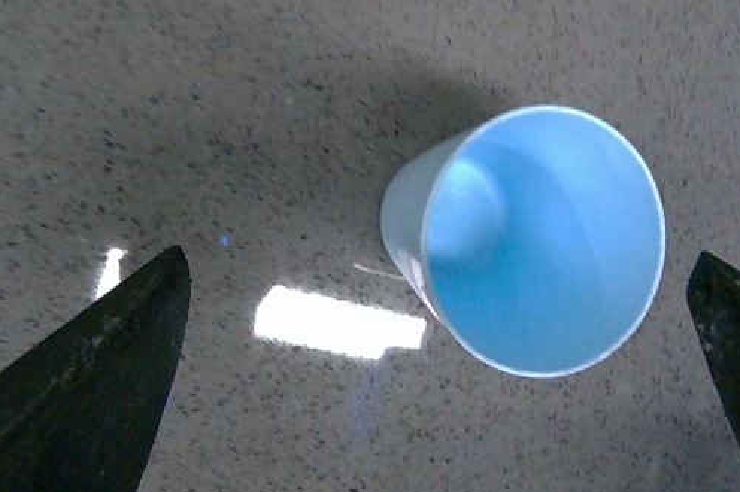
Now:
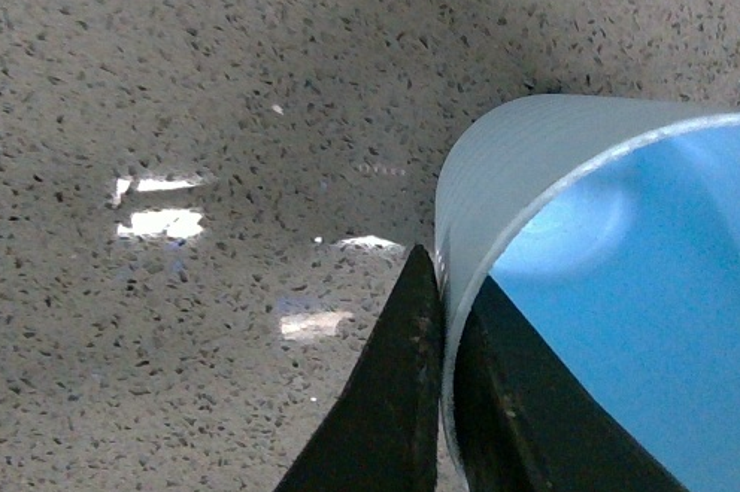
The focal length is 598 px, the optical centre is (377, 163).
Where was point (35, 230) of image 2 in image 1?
hidden
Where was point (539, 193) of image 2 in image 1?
moved
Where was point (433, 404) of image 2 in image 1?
on the gripper
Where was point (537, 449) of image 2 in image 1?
on the gripper
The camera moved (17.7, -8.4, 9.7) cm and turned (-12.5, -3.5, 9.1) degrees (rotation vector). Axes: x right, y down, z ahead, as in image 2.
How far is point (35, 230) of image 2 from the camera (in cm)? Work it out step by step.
In image 1: hidden, so can't triangulate
Depth ≈ 15.4 cm
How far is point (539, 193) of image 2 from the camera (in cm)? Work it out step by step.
In image 1: it moved, so can't triangulate
Depth ≈ 7.7 cm
